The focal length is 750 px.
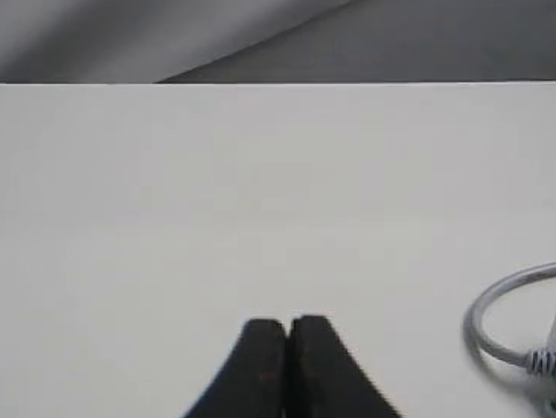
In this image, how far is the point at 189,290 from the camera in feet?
1.400

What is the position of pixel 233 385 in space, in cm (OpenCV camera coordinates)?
(-0.5, 2.2, 9.2)

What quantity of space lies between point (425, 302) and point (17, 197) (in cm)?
28.1

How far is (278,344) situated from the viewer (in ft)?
0.343

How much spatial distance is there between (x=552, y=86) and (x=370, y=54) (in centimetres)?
31.4

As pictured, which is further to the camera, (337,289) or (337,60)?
(337,60)

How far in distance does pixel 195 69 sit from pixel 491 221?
1.775 ft

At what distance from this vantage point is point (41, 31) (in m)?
0.885

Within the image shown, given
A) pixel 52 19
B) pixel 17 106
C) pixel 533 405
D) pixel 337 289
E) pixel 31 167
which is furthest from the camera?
pixel 52 19

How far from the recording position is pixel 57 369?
0.372m

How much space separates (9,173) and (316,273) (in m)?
0.244

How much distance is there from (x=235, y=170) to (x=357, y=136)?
11.2cm

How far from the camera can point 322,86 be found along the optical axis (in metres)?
0.691

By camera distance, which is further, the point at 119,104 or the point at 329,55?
the point at 329,55

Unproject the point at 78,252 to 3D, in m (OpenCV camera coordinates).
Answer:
(-0.121, 0.026, 0.456)

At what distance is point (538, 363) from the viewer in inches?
14.07

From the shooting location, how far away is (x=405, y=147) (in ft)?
1.931

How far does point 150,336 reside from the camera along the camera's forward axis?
1.291ft

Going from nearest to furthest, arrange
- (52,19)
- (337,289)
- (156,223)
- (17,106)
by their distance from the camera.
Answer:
1. (337,289)
2. (156,223)
3. (17,106)
4. (52,19)

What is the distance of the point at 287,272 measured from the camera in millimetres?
443

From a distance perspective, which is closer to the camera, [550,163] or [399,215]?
[399,215]

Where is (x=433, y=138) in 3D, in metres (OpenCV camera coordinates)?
(0.125, -0.057, 0.603)

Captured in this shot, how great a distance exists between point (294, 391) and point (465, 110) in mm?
584
